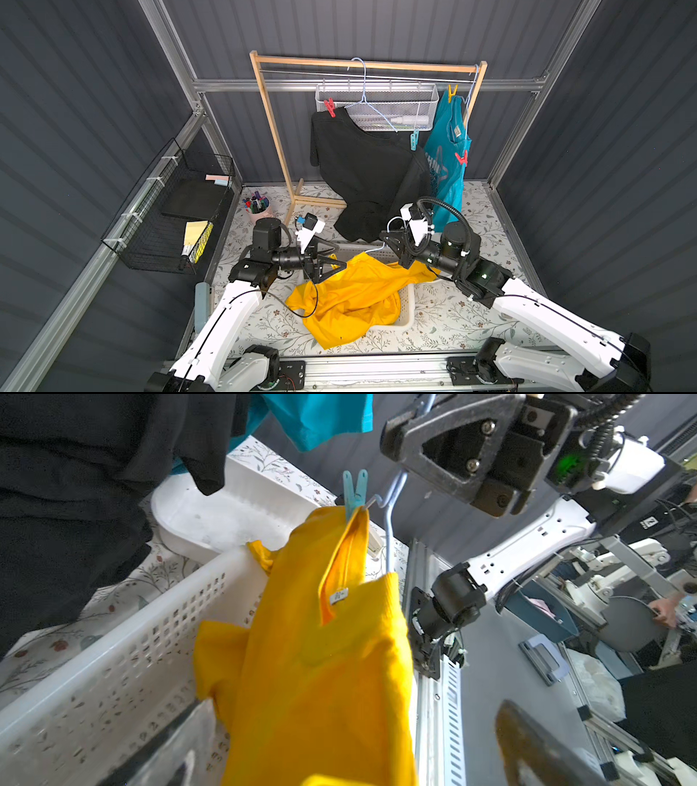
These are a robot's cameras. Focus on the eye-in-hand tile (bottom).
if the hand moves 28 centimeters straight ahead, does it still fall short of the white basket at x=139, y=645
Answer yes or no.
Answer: No.
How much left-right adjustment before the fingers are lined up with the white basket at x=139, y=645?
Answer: Left by 17.2 centimeters.
